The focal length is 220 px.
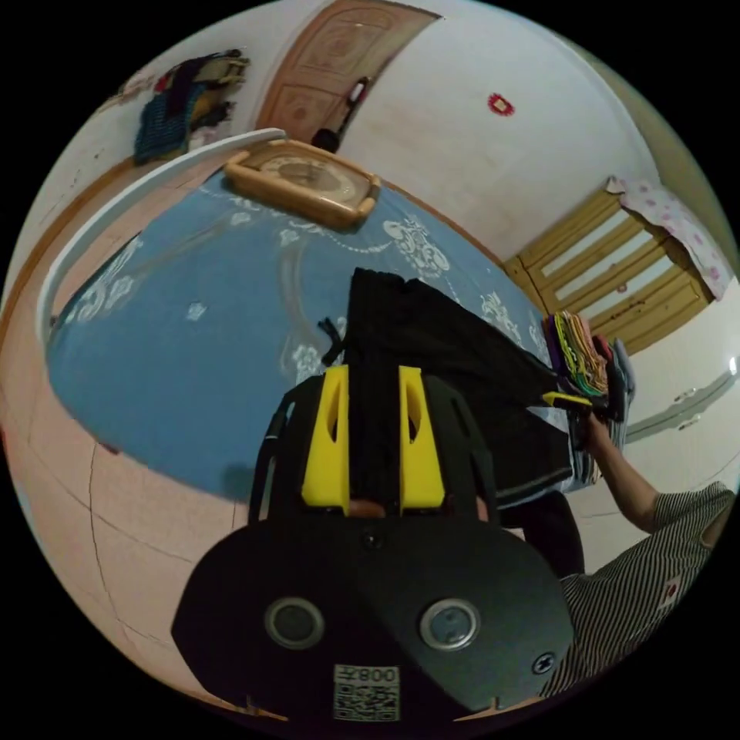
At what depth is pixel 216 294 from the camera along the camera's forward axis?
23.3 centimetres

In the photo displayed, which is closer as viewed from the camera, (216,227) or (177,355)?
(177,355)

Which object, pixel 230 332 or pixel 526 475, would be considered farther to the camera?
pixel 526 475

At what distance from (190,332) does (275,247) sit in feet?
0.649

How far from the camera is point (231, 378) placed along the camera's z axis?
0.706 ft

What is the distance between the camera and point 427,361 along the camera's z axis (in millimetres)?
328

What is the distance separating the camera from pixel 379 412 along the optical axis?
0.274 meters

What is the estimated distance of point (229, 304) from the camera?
23.8 cm

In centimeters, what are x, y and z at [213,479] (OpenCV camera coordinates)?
(-16.8, 10.9, 17.8)

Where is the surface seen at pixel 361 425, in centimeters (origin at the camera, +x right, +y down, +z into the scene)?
(-1.2, 6.1, 26.5)

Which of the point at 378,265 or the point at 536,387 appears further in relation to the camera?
the point at 536,387

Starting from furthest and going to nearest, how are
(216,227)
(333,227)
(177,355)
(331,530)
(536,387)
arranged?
(536,387)
(333,227)
(216,227)
(177,355)
(331,530)

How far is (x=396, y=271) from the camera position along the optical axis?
0.425 metres

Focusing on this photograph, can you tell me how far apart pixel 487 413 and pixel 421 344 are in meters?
0.200

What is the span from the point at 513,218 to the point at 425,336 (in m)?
2.458

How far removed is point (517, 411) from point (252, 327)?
573 millimetres

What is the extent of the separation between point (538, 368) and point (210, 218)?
37.65 inches

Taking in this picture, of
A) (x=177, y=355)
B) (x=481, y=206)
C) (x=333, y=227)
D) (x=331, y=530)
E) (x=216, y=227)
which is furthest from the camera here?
(x=481, y=206)

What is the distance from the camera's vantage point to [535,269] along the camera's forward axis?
1.727 metres

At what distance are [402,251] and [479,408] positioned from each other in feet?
1.293

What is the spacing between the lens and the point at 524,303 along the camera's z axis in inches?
32.27

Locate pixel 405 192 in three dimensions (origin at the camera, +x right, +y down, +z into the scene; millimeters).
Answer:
(325, -1795, 1643)

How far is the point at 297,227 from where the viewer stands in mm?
340
